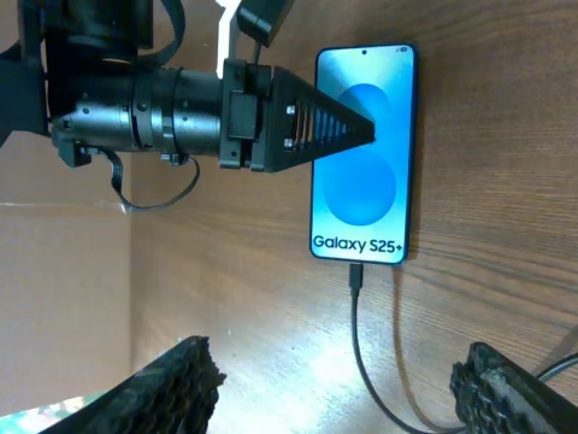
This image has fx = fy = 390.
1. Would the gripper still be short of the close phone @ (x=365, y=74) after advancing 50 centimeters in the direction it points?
no
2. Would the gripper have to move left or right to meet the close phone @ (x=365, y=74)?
For alignment with the close phone @ (x=365, y=74), the direction of travel is right.
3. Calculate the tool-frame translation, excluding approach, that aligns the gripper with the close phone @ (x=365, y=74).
Aligning the claw with the close phone @ (x=365, y=74) in gripper coordinates takes 1.8 centimeters right and 4.6 centimeters up.
